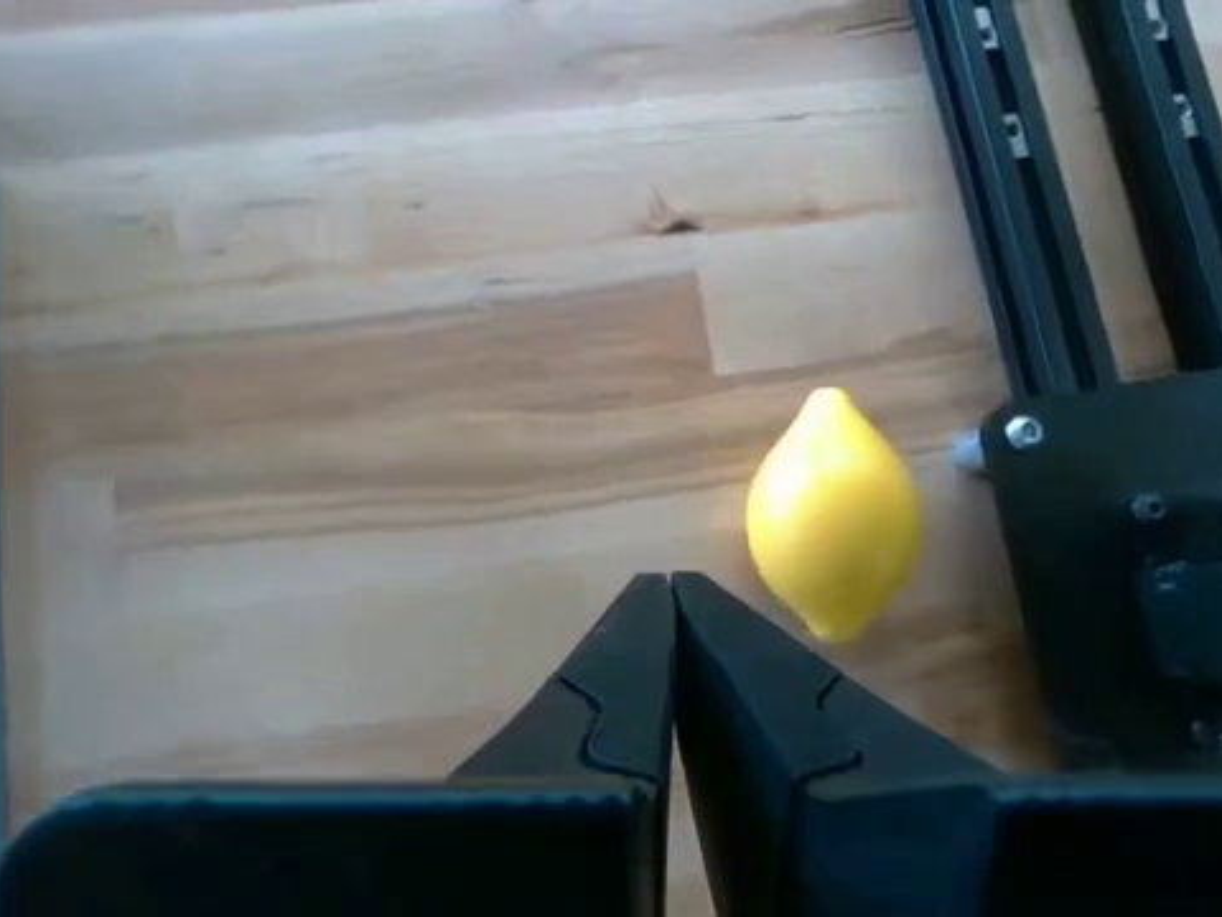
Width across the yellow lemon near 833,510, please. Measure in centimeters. 4.8 cm
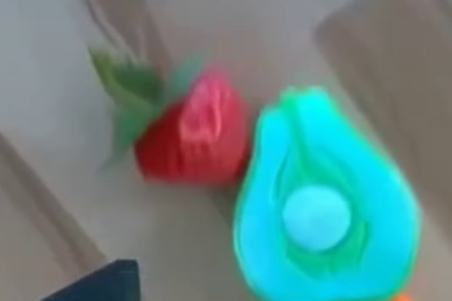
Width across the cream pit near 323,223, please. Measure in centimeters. 1.7 cm
